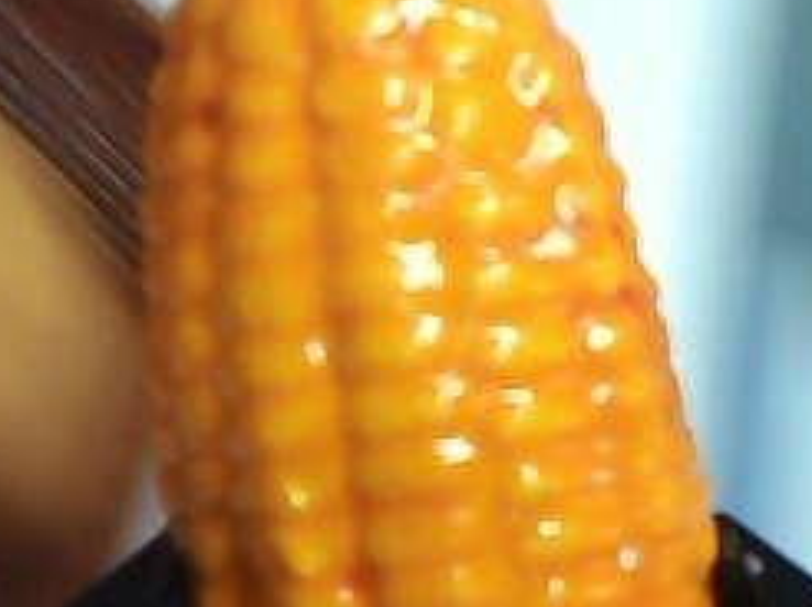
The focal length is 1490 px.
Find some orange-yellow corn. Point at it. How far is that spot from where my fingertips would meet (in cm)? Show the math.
Where the fingertips would meet: at (457, 569), depth ≈ 13.3 cm
Orange-yellow corn: at (417, 466), depth ≈ 10.7 cm
Ahead = object depth − fingertip depth = 10.7 − 13.3 = -2.6 cm
Right of the fingertips ≈ -0.3 cm
Down from the fingertips ≈ -1.2 cm
Straight-line distance = √(ahead² + right² + down²) = √((-2.6)² + (-0.3)² + (-1.2)²) = 2.9 cm
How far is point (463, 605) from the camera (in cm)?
10.7
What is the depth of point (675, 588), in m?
0.114
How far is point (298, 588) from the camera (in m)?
0.109
